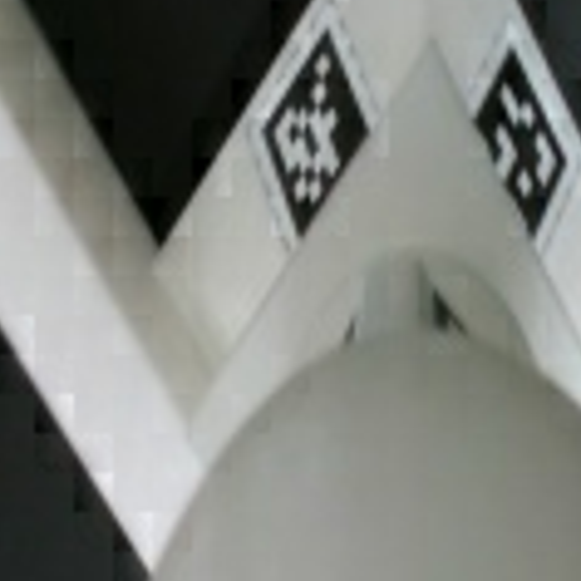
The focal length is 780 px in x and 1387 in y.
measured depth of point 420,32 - 6 inches
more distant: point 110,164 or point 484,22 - point 110,164
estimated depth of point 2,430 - 8 inches
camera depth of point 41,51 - 7 inches
